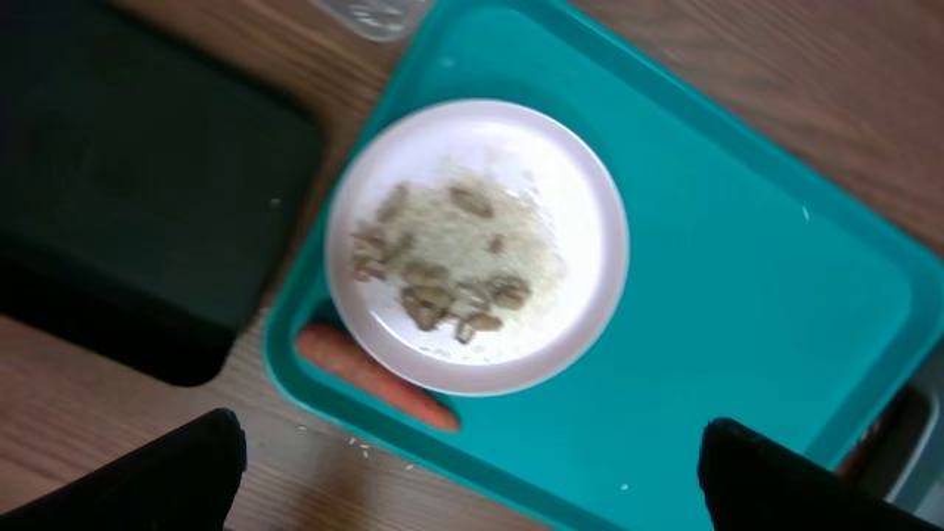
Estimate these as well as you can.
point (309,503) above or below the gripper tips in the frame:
below
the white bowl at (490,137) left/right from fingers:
11mm right
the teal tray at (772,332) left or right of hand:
right
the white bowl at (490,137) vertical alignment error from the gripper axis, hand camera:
14mm up
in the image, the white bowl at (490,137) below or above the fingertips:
above
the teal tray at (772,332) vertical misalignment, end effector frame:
121mm down
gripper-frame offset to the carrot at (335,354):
85mm left; 108mm down; 173mm forward
